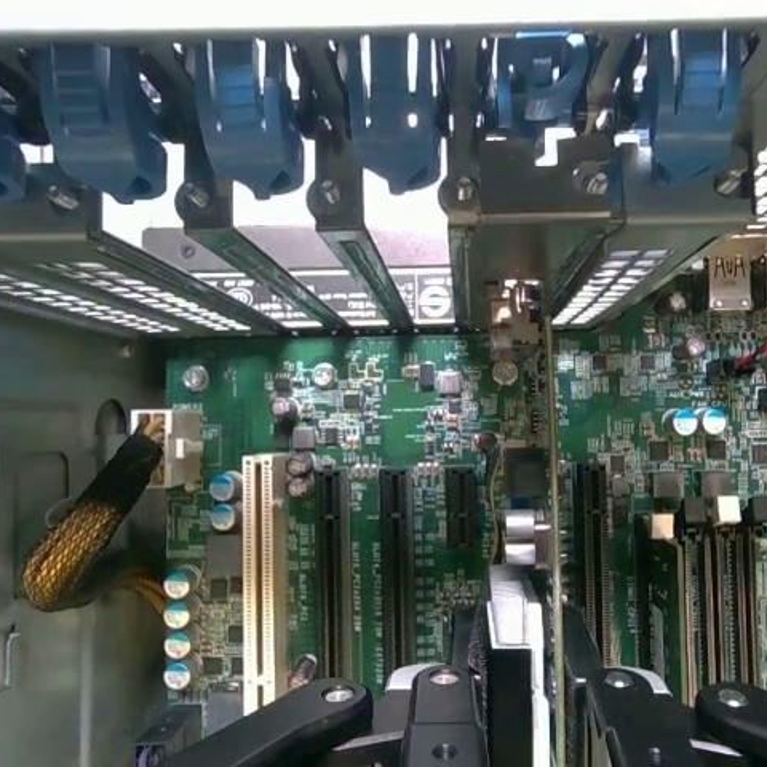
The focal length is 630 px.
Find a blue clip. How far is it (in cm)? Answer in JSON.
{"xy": [250, 128], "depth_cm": 8.3}
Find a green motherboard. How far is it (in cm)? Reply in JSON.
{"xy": [732, 592], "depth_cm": 19.8}
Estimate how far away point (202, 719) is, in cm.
19.6
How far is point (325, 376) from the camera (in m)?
0.20
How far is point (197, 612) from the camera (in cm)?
19.8
